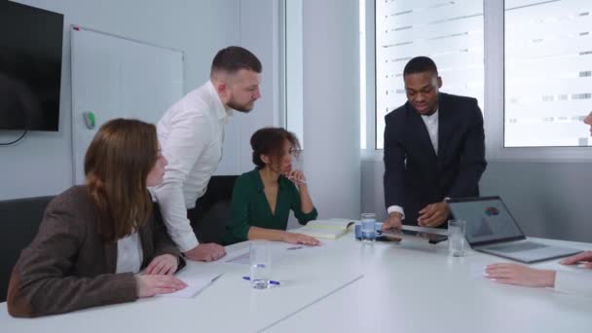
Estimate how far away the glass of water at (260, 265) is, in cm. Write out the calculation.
Opposite edges: (261, 241), (260, 289)
Actual span ≈ 14.0 cm
Span in pixels = √((261 − 260)² + (289 − 241)²) = 48 px
Focal length ≈ 440 px
Depth = focal length × actual span / span in pixels = 440 × 14.0 / 48 = 128.3 cm
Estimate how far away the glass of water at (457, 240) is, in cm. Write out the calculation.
Opposite edges: (456, 219), (457, 257)
Actual span ≈ 14.3 cm
Span in pixels = √((457 − 456)² + (257 − 219)²) = 38 px
Depth = focal length × actual span / span in pixels = 440 × 14.3 / 38 = 165.6 cm
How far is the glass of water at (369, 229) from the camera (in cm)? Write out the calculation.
Opposite edges: (367, 213), (368, 245)
Actual span ≈ 14.0 cm
Span in pixels = √((368 − 367)² + (245 − 213)²) = 32 px
Depth = focal length × actual span / span in pixels = 440 × 14.0 / 32 = 192.5 cm
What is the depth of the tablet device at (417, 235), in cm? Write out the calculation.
Opposite edges: (379, 233), (447, 238)
Actual span ≈ 27.0 cm
Span in pixels = √((447 − 379)² + (238 − 233)²) = 68 px
Depth = focal length × actual span / span in pixels = 440 × 27.0 / 68 = 174.7 cm
